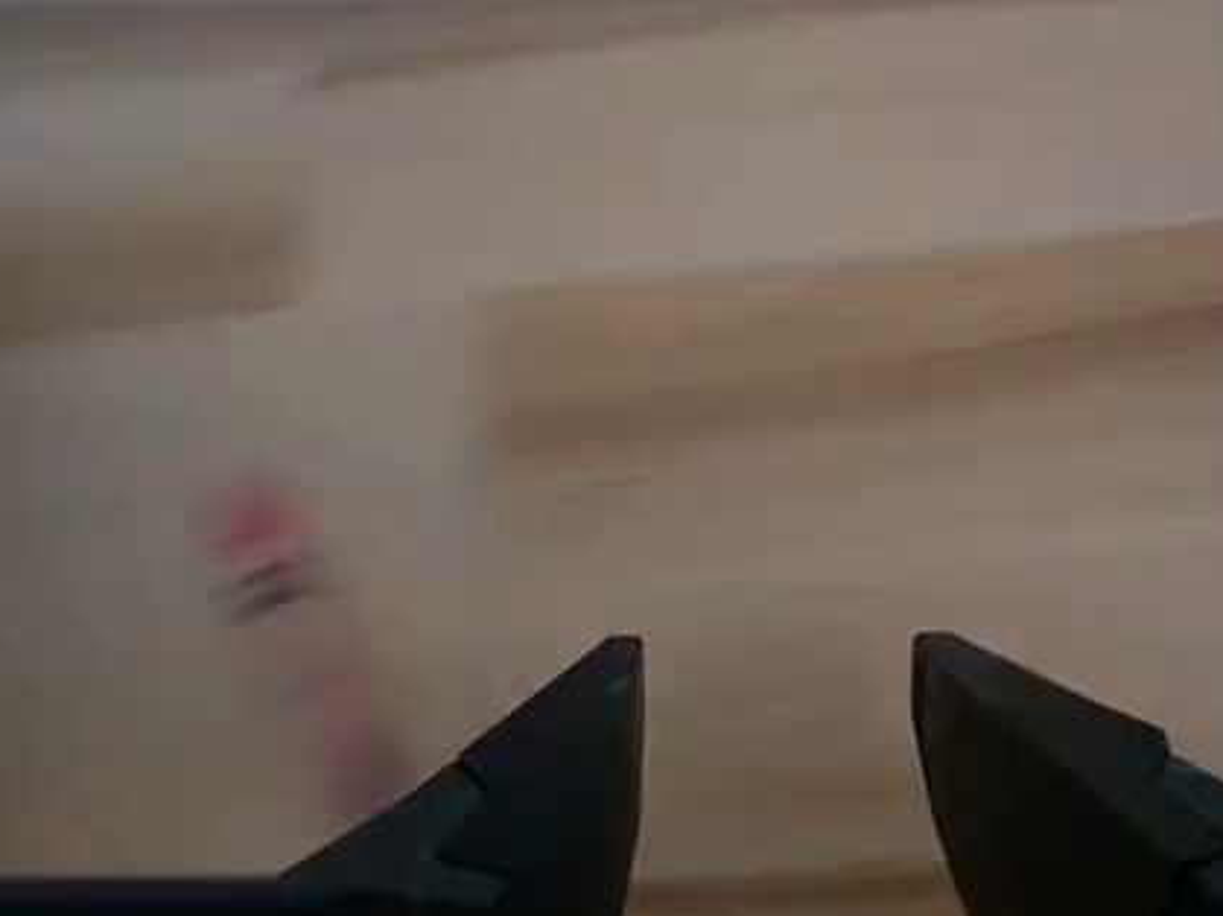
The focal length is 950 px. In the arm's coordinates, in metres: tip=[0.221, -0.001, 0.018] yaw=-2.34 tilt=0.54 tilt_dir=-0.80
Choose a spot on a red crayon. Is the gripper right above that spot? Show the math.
Red crayon: at (290, 631)
Where the gripper would land: (769, 676)
Error right in the picture ≈ -0.073 m
Error up in the picture ≈ 0.007 m
Picture right, in the arm's axes = (cos(yaw), sin(yaw)) = (cos(-2.34), sin(-2.34)) = (-0.696, -0.718)
Picture up, in the arm's axes = (-sin(yaw), cos(yaw)) = (0.718, -0.696)
Move = error right × picture right + error up × picture up = -0.073 × (-0.696, -0.718) + 0.007 × (0.718, -0.696) = (0.056, 0.048) m
New position = tip + move = (0.221, -0.001) + (0.056, 0.048) = (0.277, 0.047) m
Distance to move = √(0.056² + 0.048²) = 0.074 m
Lined up (within 0.02 m)? 0.074 ≥ 0.02, so no
